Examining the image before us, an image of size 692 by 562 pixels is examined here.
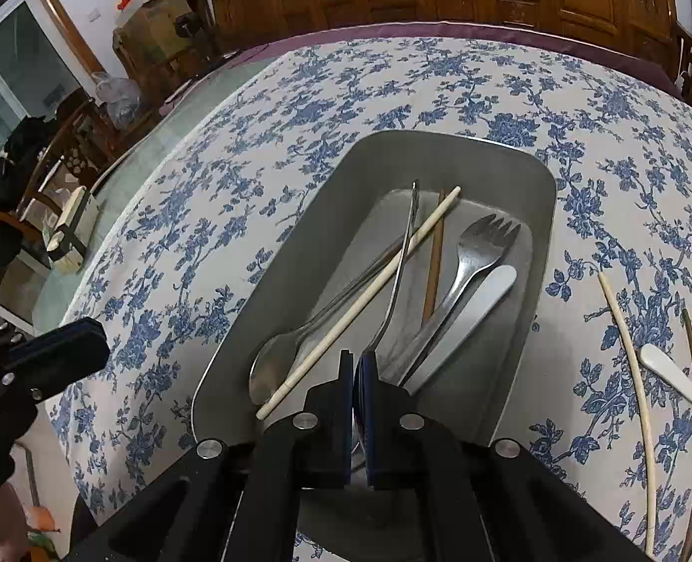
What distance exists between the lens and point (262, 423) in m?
0.163

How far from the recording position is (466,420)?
13.4cm

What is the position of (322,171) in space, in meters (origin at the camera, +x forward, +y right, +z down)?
(0.260, -0.021, -0.097)

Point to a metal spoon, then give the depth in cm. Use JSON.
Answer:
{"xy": [399, 274], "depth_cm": 18.0}

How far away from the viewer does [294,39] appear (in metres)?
1.035

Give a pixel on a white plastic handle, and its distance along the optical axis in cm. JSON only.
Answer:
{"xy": [478, 303], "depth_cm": 14.6}

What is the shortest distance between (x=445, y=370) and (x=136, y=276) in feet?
1.040

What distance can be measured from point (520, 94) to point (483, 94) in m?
0.044

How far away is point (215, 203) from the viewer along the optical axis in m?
0.292

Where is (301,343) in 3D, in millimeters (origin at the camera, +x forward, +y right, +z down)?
(183, -27, 38)

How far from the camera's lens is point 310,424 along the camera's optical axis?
7.7 centimetres

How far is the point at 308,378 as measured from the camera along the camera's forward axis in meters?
0.171

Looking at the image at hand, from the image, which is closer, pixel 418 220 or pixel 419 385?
pixel 419 385

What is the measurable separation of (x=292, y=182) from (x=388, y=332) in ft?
0.551

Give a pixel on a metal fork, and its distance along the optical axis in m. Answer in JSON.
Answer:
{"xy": [483, 244], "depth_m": 0.164}

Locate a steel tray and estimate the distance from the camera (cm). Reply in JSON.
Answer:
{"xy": [548, 229], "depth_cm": 12.2}

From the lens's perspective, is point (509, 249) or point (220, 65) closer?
point (509, 249)

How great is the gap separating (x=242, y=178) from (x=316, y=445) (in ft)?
0.952

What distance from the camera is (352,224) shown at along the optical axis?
203 millimetres

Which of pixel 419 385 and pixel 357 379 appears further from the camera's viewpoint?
pixel 419 385

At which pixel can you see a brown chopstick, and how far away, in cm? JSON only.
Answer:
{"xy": [436, 259], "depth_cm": 18.0}

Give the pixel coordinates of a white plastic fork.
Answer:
(682,383)

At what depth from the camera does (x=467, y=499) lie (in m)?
0.048
